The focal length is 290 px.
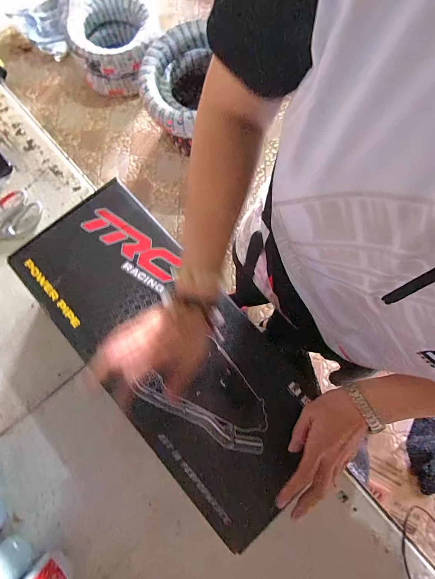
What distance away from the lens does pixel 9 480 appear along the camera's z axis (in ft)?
1.583

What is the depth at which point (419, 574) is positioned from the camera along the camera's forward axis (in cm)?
46.9

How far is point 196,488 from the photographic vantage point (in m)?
0.367

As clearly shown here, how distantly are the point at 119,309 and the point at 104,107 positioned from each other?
1.755 m

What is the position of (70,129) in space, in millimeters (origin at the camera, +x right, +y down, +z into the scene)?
(-824, -885, 1644)

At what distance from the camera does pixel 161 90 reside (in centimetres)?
132.7

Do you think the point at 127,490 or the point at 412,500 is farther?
the point at 412,500

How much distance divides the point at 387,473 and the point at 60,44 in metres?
2.750

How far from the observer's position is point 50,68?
1745 mm

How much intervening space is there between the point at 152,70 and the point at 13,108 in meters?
0.808

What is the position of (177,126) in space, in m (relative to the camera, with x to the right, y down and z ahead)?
(-0.170, -0.676, 1.247)

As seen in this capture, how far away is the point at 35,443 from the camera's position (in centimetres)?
51.1

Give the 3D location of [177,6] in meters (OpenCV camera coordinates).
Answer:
(-0.270, -1.869, 2.015)

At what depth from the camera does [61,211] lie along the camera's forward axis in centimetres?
63.4

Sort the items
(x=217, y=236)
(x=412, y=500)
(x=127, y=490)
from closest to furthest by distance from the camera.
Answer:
(x=217, y=236) < (x=127, y=490) < (x=412, y=500)

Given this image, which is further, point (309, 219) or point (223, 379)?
point (223, 379)

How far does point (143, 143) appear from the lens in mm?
1643

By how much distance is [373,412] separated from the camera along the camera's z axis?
13.59 inches

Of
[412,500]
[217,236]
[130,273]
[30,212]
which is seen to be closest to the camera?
[217,236]

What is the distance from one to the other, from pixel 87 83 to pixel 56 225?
1.699 meters

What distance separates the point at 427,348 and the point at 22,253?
524mm

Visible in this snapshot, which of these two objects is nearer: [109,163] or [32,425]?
[32,425]

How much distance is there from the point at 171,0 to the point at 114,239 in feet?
7.759
